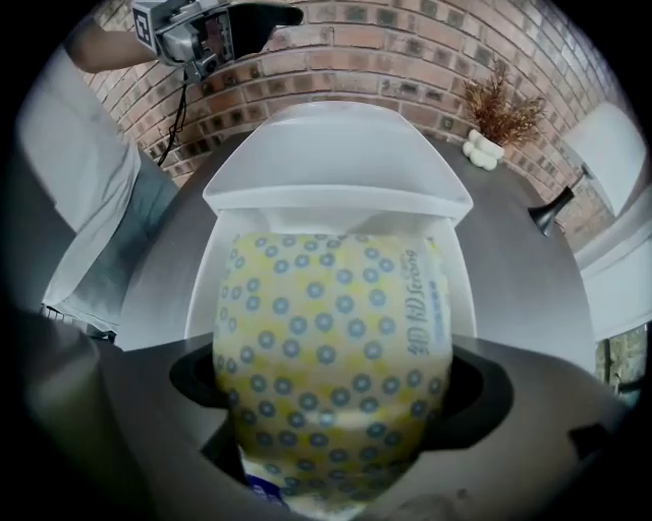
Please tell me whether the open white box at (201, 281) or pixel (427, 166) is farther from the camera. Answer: pixel (427, 166)
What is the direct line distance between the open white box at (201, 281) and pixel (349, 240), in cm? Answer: 9.1
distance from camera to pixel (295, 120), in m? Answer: 0.151
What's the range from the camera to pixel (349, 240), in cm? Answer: 7.4
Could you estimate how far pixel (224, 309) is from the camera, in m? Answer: 0.063
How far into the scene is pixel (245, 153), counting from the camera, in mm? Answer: 119
